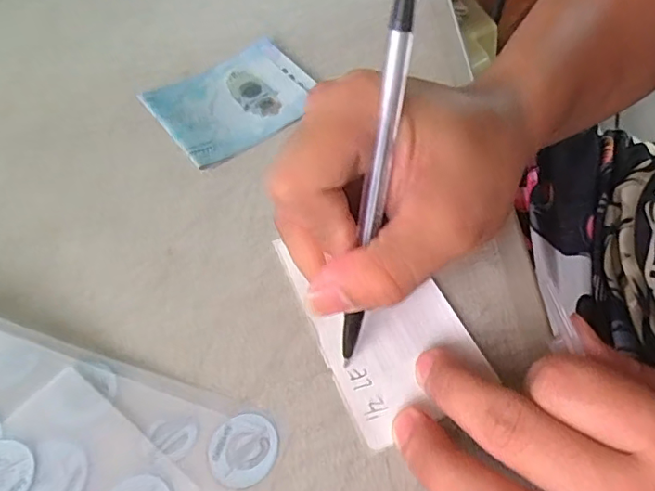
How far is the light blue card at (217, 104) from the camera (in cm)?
29.7
